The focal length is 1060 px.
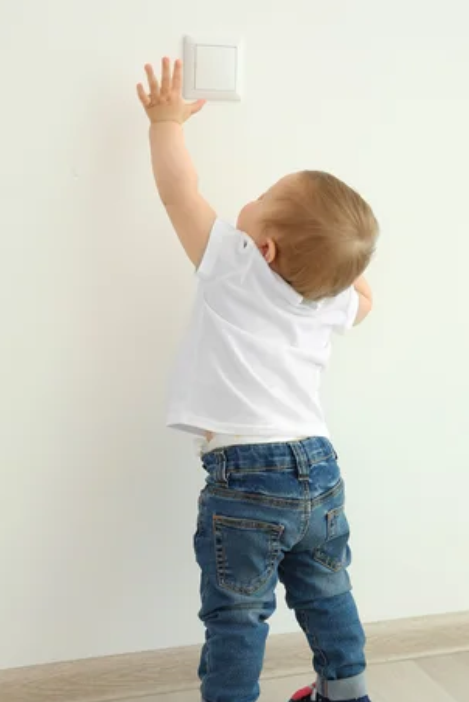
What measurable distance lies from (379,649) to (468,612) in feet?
0.60

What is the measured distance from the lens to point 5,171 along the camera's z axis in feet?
4.90

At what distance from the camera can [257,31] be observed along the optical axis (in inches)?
62.1

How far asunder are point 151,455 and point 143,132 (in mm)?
489

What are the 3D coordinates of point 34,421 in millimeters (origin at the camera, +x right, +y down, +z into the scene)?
(-295, 104, 1573)

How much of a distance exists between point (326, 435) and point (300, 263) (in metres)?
0.29

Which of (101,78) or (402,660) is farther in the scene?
(402,660)

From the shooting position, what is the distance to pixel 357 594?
1.83 meters

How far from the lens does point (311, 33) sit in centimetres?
161

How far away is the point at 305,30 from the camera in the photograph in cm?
160

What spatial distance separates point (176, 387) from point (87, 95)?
0.43 meters

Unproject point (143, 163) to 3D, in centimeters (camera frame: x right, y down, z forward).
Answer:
(-13, -27, 155)

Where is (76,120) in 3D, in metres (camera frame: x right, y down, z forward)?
(-0.22, -0.33, 1.51)

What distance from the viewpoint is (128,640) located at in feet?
5.54

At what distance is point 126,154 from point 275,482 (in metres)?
0.52

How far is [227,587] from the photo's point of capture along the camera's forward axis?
4.89 feet

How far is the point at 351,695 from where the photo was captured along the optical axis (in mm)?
1602

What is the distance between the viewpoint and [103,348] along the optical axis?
159 centimetres

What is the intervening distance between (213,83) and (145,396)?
478 millimetres

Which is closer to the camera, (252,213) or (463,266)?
(252,213)
